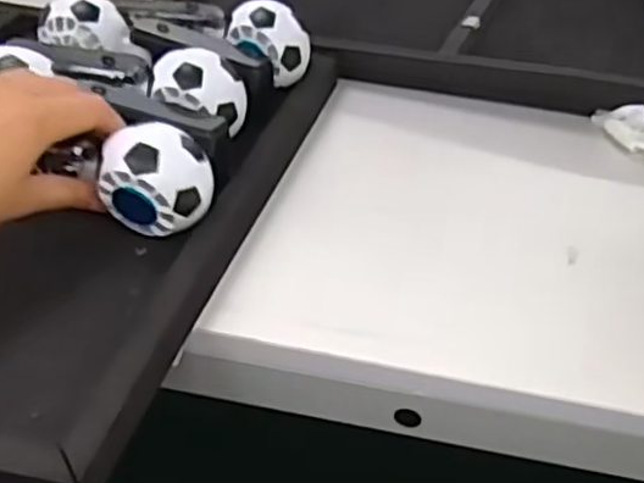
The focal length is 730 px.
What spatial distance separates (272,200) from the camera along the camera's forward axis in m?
0.54

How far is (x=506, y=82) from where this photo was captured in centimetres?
63.8

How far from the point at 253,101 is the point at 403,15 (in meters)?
0.27

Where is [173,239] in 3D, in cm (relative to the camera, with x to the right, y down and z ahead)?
(-8.7, 0.2, 47.6)

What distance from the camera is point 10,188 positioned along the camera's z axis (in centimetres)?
42.9

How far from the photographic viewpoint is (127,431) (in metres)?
0.37

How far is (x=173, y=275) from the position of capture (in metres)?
0.44

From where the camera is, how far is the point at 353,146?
612 millimetres

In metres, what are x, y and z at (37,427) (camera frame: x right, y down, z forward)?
(-0.134, 0.091, 0.365)

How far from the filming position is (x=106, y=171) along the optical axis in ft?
1.51

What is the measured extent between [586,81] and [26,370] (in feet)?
1.54

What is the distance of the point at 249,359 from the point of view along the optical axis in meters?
0.45

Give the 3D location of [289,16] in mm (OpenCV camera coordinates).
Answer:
(-20, -168, 614)

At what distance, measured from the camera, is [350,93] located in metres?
0.67
